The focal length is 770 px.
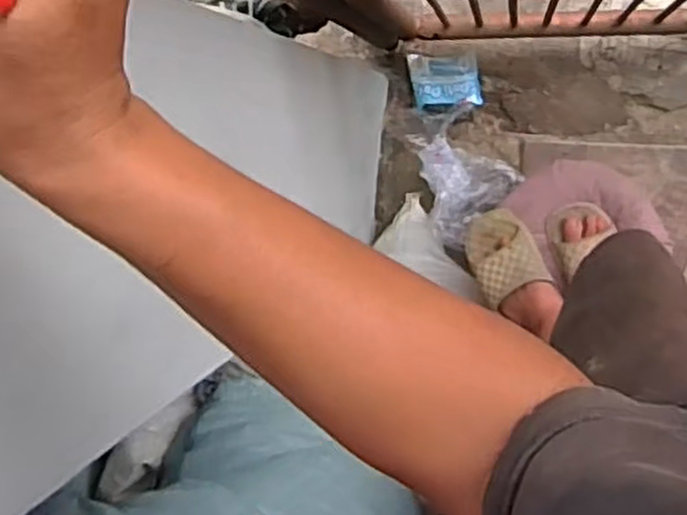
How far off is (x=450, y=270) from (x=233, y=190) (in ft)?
3.694

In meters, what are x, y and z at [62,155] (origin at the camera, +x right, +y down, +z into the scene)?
(-0.085, -0.033, 0.252)

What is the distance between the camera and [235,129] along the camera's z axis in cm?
79.1

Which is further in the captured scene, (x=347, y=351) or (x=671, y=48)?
(x=671, y=48)

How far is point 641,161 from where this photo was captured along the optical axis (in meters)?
1.374

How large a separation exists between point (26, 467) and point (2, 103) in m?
0.322

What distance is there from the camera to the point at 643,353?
596 mm

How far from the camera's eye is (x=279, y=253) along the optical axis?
11.02 inches

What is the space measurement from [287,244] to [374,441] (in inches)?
3.44

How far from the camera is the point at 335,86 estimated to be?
1.107 m

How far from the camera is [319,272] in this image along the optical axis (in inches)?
11.21

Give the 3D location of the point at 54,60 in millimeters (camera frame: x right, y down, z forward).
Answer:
(-82, -58, 234)

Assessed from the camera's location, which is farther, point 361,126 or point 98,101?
point 361,126

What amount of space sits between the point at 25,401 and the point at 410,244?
3.179 feet

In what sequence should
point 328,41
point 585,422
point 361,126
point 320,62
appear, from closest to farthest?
point 585,422 < point 320,62 < point 361,126 < point 328,41

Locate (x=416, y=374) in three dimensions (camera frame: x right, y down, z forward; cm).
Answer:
(2.9, 4.3, 29.4)

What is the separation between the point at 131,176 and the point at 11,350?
245mm

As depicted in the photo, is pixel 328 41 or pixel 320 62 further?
pixel 328 41

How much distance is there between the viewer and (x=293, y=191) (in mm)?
1024

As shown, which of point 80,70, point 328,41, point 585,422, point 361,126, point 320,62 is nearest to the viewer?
point 80,70

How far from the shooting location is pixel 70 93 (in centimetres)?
24.3

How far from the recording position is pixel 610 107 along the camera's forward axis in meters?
1.425

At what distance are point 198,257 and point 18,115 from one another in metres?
0.070
